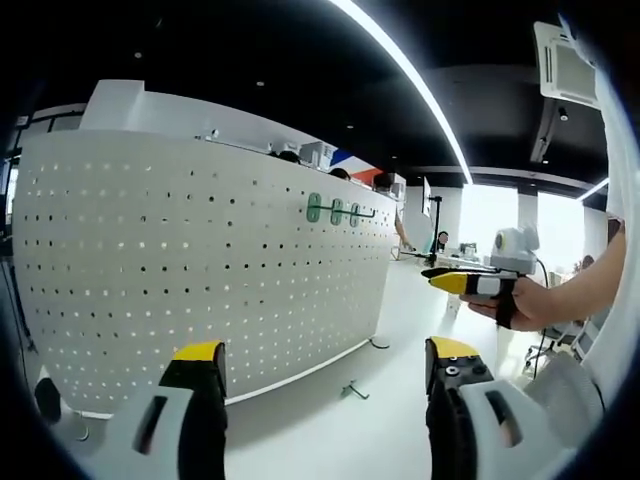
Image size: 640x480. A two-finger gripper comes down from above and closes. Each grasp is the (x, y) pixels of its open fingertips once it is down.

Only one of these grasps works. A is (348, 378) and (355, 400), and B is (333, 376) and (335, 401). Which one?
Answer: A

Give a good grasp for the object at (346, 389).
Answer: [[348, 377], [353, 401]]

